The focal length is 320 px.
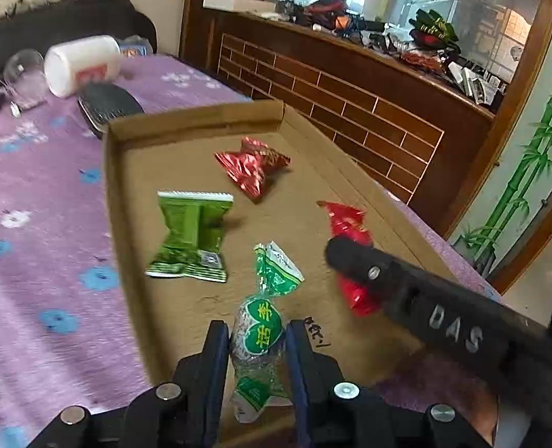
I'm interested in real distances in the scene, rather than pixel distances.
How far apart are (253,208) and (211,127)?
0.130 meters

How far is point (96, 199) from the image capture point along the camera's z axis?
0.809 feet

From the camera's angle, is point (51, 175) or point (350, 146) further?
point (350, 146)

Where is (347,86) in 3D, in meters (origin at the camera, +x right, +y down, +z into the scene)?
(0.213, -0.407, 0.866)

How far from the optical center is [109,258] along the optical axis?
0.207 m

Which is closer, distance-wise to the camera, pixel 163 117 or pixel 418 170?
pixel 163 117

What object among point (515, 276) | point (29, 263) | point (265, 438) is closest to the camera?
point (265, 438)

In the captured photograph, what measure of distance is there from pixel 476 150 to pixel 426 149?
145mm

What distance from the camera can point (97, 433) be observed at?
0.059 meters

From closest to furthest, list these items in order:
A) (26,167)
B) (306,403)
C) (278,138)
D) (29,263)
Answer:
(306,403) → (29,263) → (26,167) → (278,138)

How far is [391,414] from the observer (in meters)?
0.065

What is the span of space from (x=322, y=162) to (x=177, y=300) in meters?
0.208

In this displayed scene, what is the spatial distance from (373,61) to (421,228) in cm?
66.7

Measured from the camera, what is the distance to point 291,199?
28.8 centimetres

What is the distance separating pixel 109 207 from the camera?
19.0cm

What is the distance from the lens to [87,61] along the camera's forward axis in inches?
14.66

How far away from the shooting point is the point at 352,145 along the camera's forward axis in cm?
94.5

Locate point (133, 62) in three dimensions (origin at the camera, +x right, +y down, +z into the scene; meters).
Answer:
(-0.279, -0.330, 0.534)

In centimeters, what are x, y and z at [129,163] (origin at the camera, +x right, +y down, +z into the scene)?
(-14.3, -6.2, 28.8)

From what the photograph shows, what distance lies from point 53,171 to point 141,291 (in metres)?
0.181

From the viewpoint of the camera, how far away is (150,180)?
274 mm

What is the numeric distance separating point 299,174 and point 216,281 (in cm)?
16.0

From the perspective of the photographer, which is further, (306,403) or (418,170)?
(418,170)
